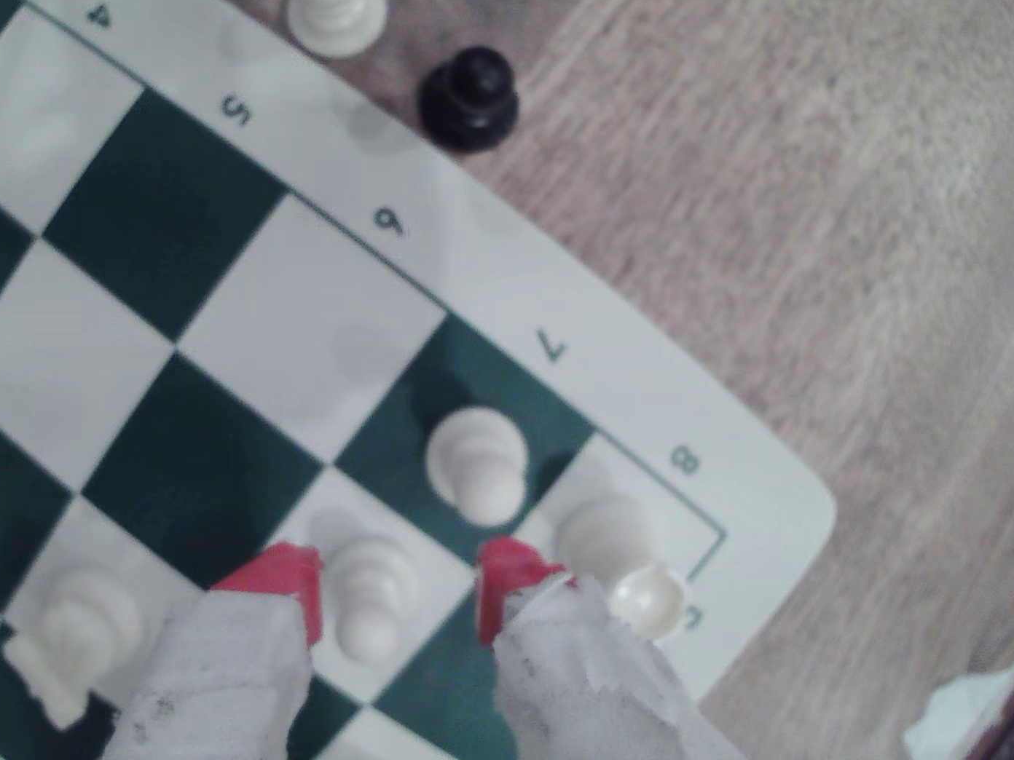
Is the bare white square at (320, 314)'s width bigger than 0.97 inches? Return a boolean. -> true
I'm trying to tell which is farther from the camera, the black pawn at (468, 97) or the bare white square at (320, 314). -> the bare white square
